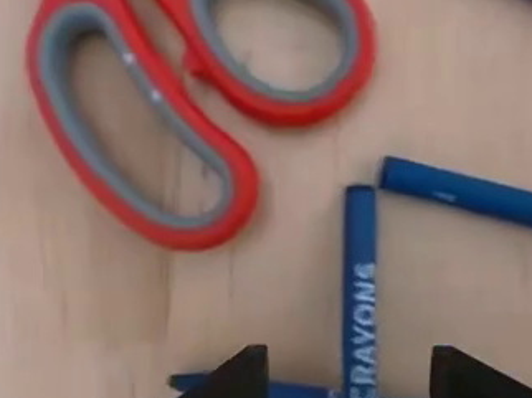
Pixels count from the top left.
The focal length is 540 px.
To tow the scissors closer to the centre of the photo, which side of it should the rope be tied to, left or right?

right

If you pull the scissors toward the centre of the photo, on which side of it are you, right or left?

right

